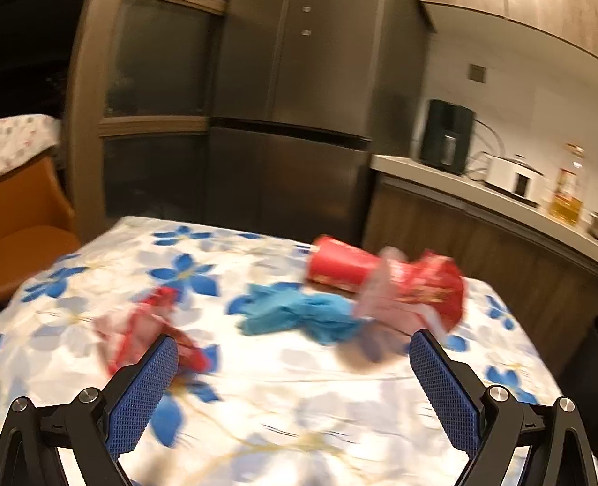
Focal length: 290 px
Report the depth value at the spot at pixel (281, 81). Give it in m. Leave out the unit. 0.875
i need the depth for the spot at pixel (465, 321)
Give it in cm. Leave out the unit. 37.4
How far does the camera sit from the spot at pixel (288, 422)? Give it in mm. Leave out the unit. 188
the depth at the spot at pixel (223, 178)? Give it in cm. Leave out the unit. 115.7
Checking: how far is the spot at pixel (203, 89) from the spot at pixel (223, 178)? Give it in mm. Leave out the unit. 460
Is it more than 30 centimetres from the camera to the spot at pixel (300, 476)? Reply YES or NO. NO
